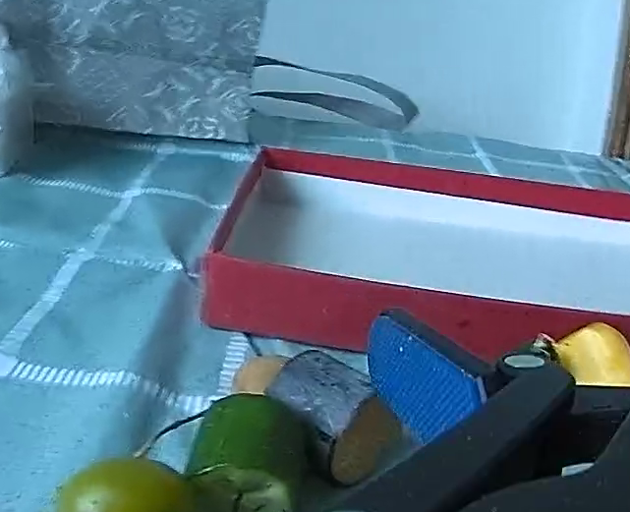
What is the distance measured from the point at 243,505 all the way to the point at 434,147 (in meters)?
0.501

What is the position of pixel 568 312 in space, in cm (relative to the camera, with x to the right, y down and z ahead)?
(10.6, 2.6, 29.3)

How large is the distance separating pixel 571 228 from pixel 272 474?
0.337m

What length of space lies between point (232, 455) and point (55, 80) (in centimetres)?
41.7

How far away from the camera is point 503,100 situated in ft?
2.839

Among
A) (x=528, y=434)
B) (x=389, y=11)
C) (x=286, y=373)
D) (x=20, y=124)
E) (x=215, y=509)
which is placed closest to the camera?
(x=528, y=434)

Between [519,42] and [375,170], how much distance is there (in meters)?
0.466

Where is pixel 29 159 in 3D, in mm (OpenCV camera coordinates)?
(-196, -65, 478)

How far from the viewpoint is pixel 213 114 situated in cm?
55.3

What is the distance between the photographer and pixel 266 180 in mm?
466

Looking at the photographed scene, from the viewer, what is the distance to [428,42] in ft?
2.752

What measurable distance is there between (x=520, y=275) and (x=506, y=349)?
0.376ft

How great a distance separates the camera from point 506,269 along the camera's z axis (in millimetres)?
415

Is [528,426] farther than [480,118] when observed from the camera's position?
No

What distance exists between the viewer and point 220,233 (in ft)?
1.082

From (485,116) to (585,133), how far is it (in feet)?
0.420

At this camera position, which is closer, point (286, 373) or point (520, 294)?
point (286, 373)

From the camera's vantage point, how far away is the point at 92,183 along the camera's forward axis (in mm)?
455

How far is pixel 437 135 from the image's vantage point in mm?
698

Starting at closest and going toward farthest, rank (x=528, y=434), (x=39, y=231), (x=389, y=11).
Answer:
(x=528, y=434)
(x=39, y=231)
(x=389, y=11)

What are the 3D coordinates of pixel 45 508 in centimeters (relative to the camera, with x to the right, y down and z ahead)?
(-7.3, 7.6, 19.5)

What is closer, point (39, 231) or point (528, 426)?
point (528, 426)

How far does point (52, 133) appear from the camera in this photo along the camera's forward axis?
543mm
